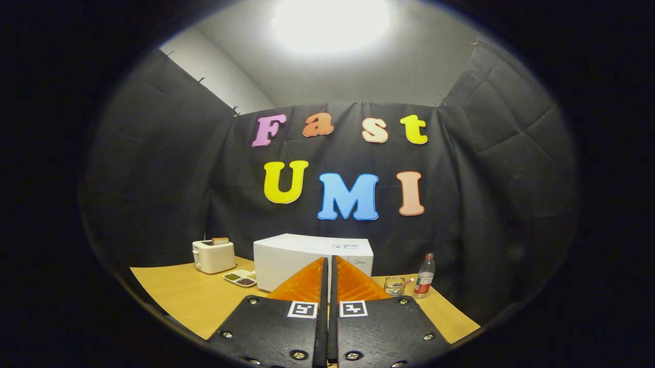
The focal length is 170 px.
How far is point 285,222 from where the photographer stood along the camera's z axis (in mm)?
955

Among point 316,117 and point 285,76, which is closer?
point 316,117

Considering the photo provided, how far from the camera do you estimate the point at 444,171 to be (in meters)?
0.884

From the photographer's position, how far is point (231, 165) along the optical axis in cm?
109.8

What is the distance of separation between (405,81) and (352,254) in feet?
8.525

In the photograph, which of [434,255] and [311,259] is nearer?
[311,259]

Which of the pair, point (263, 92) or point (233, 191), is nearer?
point (233, 191)

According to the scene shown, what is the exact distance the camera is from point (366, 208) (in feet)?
3.029

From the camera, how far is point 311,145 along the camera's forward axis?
1.093 m

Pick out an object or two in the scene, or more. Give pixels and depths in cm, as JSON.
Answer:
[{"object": "microwave", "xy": [297, 253], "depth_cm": 46.3}]

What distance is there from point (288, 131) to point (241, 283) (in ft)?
3.793

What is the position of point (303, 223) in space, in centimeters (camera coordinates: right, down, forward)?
(-17.0, 21.6, 94.1)

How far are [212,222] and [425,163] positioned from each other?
1.563 m

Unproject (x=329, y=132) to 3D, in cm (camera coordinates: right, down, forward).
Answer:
(-2.3, -46.4, 110.6)

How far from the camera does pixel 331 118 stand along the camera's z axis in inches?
45.27

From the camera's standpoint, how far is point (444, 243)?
76.8 cm

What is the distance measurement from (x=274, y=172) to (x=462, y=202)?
1.188 m

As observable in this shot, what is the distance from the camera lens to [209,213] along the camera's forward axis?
999mm
